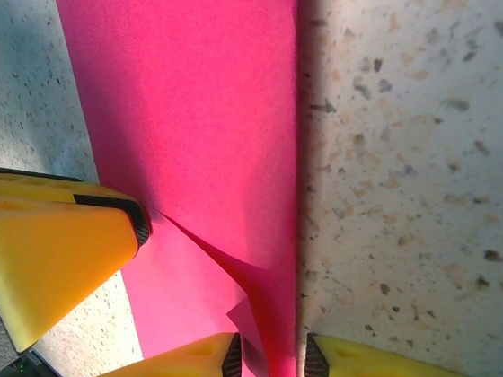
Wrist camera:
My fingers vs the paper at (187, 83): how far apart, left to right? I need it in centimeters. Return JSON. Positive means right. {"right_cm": -2.1}
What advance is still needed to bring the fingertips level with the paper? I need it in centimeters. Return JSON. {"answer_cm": 2.3}
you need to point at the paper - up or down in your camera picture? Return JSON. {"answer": "up"}
